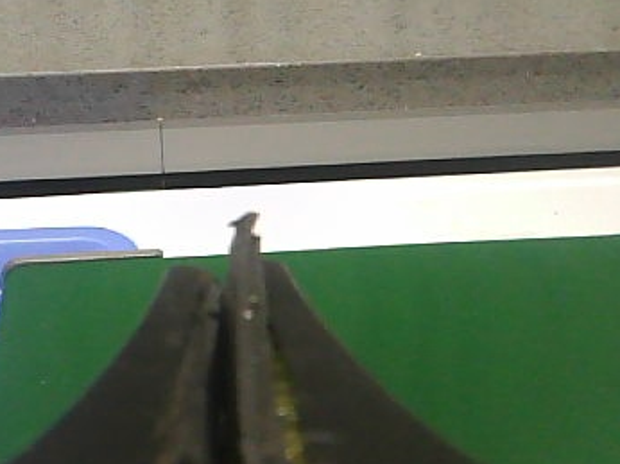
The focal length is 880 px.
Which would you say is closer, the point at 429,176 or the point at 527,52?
the point at 527,52

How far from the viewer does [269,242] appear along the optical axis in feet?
1.871

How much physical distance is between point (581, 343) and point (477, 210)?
21.9 cm

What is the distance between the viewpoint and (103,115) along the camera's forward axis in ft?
1.890

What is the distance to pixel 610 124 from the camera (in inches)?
25.34

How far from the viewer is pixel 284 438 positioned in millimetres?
79

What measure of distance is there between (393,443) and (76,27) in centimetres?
59.8

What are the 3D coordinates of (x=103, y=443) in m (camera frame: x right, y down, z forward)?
(-0.017, 0.018, 0.075)

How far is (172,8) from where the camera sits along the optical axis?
665mm

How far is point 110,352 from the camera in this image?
0.384 m

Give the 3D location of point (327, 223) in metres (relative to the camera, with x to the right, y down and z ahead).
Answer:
(0.011, -0.006, 0.591)

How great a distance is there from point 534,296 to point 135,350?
0.352 meters

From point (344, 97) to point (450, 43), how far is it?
0.281 feet

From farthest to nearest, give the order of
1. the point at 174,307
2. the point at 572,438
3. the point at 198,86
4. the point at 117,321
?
the point at 198,86
the point at 117,321
the point at 572,438
the point at 174,307

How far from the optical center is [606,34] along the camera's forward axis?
0.625m

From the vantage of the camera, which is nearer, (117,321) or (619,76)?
(117,321)

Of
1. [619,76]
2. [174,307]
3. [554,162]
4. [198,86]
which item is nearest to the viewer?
[174,307]

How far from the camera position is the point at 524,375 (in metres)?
0.383

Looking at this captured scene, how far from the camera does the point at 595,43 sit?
61.3cm

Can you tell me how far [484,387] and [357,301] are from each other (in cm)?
7.0

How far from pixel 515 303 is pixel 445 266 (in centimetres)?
3.8

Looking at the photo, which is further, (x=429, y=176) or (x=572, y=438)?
(x=429, y=176)

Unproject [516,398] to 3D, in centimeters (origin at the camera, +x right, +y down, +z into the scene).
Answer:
(8.1, 6.5, 37.1)
